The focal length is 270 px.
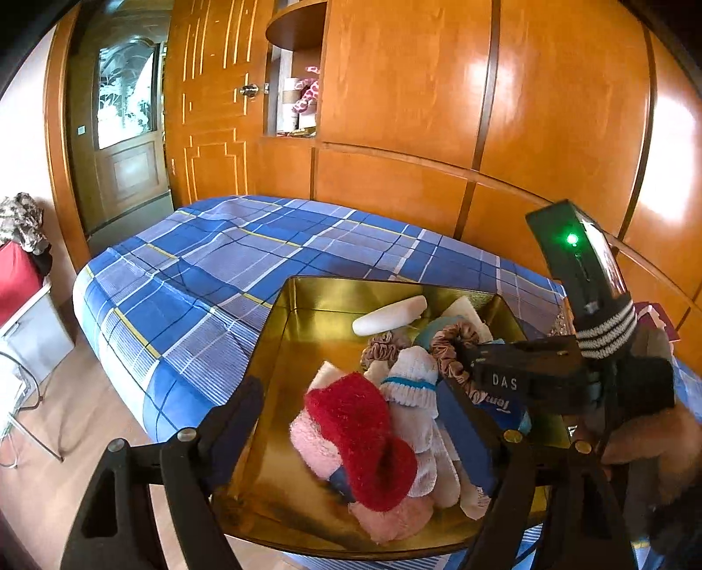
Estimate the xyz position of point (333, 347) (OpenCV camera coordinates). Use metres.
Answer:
(-0.018, 0.046, 0.295)

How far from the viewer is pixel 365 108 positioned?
479 millimetres

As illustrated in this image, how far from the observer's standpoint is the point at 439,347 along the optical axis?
0.197m

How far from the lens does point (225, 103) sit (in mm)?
957

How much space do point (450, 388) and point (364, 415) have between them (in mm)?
67

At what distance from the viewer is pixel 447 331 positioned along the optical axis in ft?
0.675

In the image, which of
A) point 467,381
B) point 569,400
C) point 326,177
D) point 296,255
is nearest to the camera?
point 569,400

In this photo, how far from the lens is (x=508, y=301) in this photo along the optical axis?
0.384 metres

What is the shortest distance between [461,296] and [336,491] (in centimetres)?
25.5

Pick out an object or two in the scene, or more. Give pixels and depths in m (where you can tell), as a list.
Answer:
- white foam bar (390,319): 0.243 m
- blue band (412,384)
- brown scrunchie (452,346): 0.199 m
- gold tin box (306,302): 0.329 m

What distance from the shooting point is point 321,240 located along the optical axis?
48.5 cm

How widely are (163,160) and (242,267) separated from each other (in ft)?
11.163

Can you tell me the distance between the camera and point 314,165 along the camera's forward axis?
619 millimetres

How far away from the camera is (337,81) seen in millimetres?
460

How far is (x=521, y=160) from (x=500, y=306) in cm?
34.0

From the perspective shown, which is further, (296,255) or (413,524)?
(296,255)

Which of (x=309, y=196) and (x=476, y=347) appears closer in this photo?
(x=476, y=347)

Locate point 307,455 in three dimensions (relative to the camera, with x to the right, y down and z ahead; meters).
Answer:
(-0.029, 0.105, 0.167)
